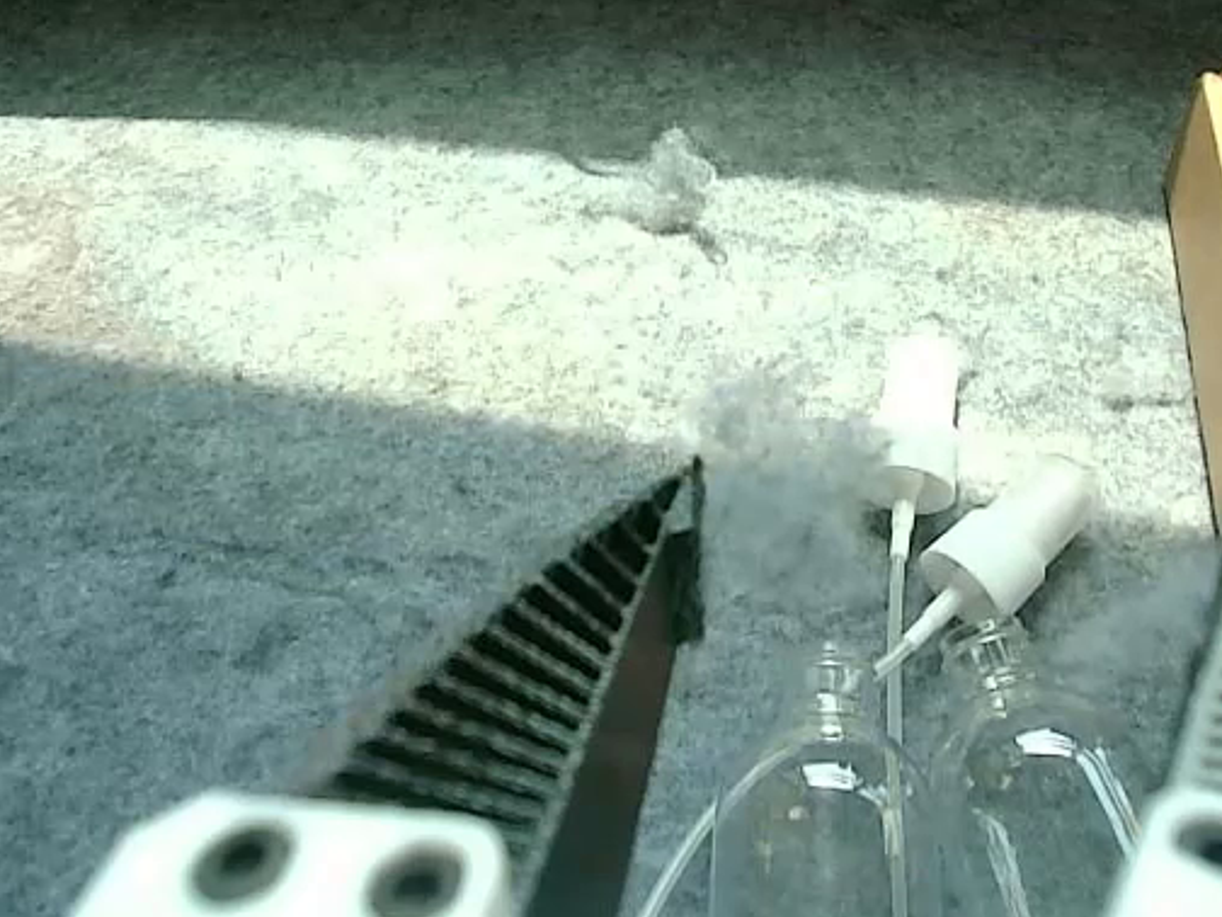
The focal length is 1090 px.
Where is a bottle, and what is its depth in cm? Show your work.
Location: (1034, 775)
Endpoints: (932, 770), (1133, 770)
Span in the image = 1133 - 932 = 201 px
Physical span: about 3.9 cm
Distance = focal length * physical span / span in the image = 1090 * 3.9 / 201 = 21.1 cm
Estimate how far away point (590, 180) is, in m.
0.327
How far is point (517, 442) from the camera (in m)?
0.274
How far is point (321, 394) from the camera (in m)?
0.282
